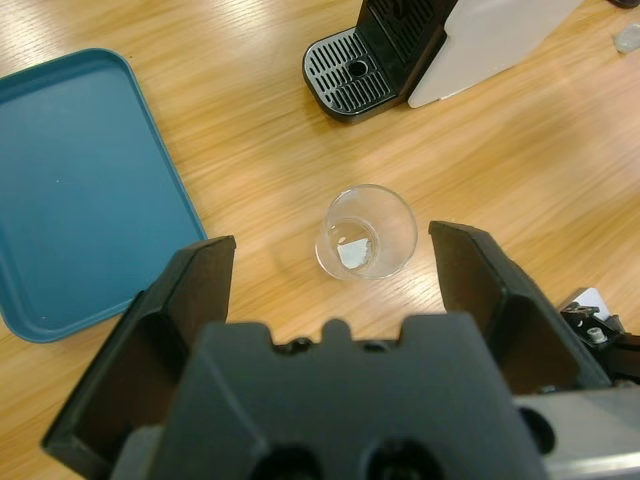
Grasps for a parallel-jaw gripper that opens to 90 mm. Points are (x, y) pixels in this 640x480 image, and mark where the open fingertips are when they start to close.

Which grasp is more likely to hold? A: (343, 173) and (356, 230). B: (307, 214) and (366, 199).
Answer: A

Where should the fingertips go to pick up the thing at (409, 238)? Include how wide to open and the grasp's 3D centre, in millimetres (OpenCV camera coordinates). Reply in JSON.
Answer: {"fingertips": [[356, 167], [370, 233]], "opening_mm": 58, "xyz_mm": [31, -50, 251]}

